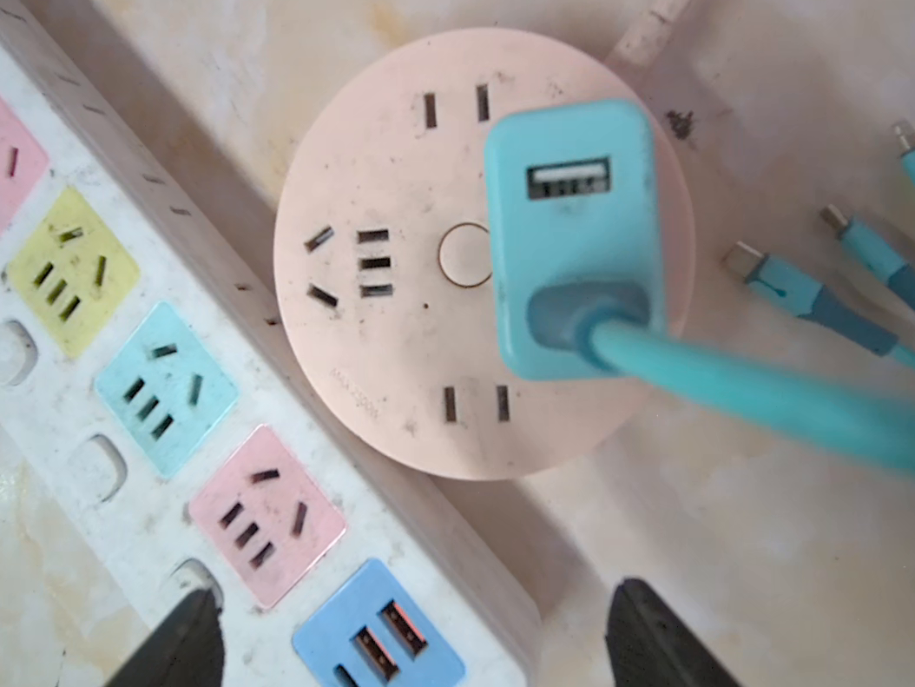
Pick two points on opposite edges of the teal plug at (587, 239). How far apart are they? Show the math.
Physical size: about 2.7 cm
Opposite edges: (489, 248), (668, 233)
Size in pixels = sqrt((668 - 489)^2 + (248 - 233)^2) = 180 px
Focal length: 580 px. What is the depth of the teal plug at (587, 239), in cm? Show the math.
Depth = focal length * physical size / size in pixels = 580 * 2.7 / 180 = 8.7 cm
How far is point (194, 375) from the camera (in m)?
0.155
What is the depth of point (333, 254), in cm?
14.6
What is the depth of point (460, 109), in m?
0.138
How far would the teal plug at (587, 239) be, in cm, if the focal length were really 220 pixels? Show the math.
Depth = focal length * physical size / size in pixels = 220 * 2.7 / 180 = 3.3 cm
